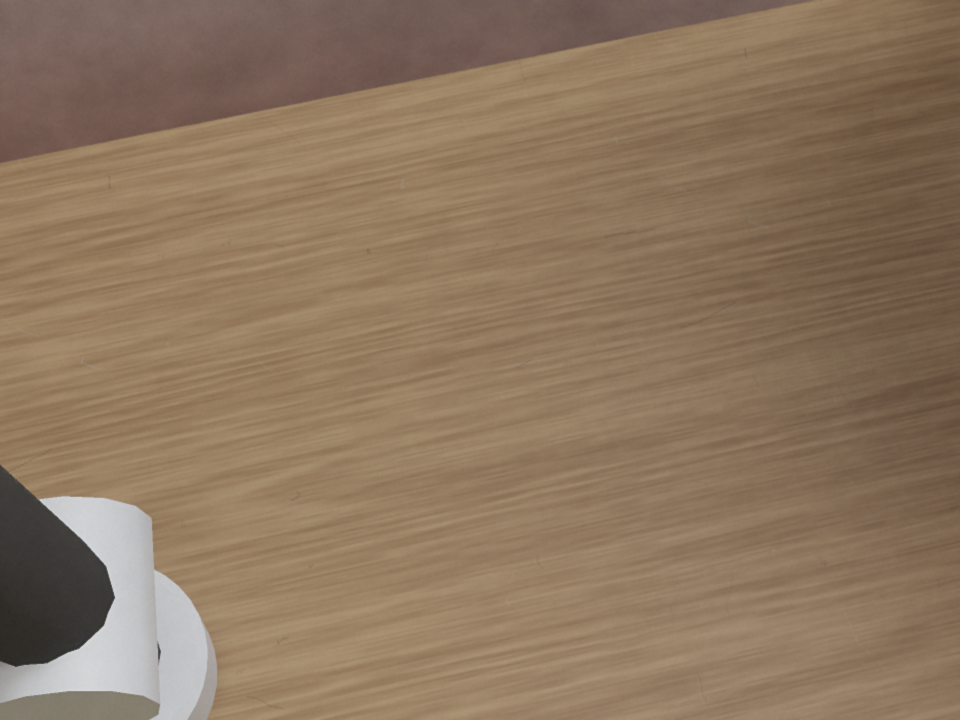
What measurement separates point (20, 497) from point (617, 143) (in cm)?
37.9

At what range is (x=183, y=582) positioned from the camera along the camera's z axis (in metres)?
0.737

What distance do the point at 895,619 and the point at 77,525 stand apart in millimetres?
336

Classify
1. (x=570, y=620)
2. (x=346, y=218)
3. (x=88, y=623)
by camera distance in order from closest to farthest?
(x=88, y=623) → (x=570, y=620) → (x=346, y=218)

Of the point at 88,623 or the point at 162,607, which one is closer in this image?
the point at 88,623

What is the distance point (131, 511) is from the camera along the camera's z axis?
0.638 m

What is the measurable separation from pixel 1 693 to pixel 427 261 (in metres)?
0.291

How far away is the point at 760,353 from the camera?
0.780 m

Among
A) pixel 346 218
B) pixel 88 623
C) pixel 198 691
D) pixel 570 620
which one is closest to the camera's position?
pixel 88 623

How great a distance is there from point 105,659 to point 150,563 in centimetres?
4.9

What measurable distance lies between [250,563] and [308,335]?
0.108 meters

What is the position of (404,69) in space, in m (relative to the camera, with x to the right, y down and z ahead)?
(-0.043, -0.167, 1.011)

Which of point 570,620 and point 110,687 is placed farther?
point 570,620

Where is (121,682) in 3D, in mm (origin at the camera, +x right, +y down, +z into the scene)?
(-123, 111, 605)

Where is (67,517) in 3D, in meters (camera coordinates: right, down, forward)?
(-0.145, 0.056, 0.621)

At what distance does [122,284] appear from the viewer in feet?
2.611

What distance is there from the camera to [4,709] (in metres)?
0.605

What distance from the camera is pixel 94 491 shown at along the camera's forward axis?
0.754m

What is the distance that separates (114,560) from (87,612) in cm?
3.3

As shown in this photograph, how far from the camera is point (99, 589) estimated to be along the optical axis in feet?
1.975

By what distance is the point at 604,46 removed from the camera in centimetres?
84.9

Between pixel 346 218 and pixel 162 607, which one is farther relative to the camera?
pixel 346 218

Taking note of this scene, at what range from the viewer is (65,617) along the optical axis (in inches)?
22.91
